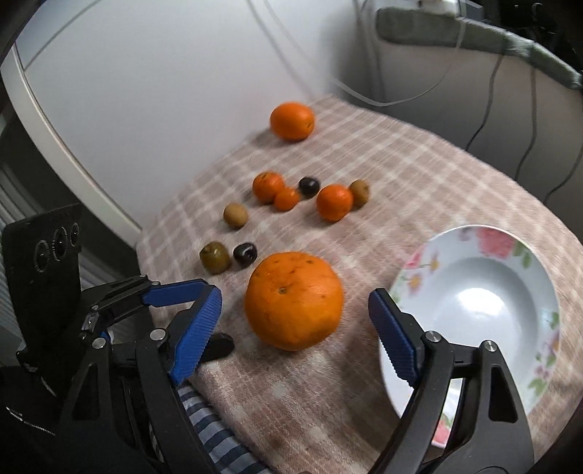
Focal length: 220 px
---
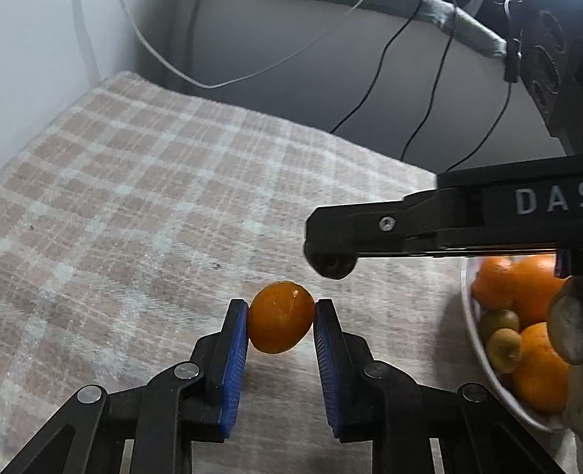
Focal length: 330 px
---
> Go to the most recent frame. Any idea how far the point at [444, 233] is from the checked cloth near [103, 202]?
20.8 cm
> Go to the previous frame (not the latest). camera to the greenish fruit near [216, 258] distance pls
21.7 cm
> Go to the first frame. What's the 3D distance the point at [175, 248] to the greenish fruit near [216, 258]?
9.7 cm
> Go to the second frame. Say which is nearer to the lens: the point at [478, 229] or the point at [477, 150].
The point at [478, 229]
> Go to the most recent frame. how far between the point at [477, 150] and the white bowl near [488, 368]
42.3 cm
